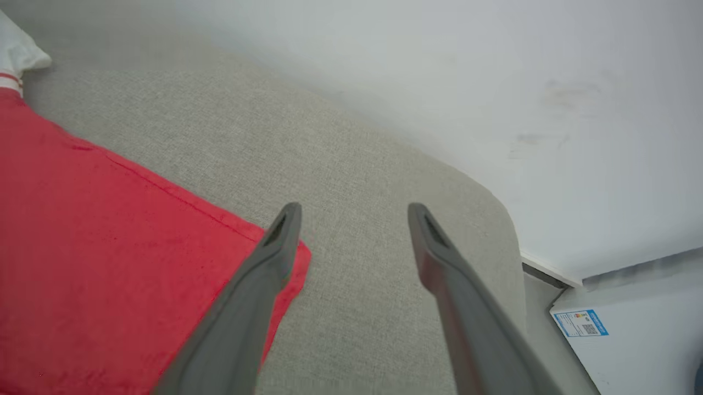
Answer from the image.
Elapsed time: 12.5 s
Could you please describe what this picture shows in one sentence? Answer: A two-fingered gripper is open above a grey fabric surface with a red cloth item on the left, beside a white wall and a white object bearing a blue-and-white label.
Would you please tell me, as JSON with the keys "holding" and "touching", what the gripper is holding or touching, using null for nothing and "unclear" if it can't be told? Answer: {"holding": null, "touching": "unclear"}
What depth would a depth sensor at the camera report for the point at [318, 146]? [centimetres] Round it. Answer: ~31 centimeters
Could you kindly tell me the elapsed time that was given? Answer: 12.5 s
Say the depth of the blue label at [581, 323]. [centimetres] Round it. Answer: ~71 centimeters
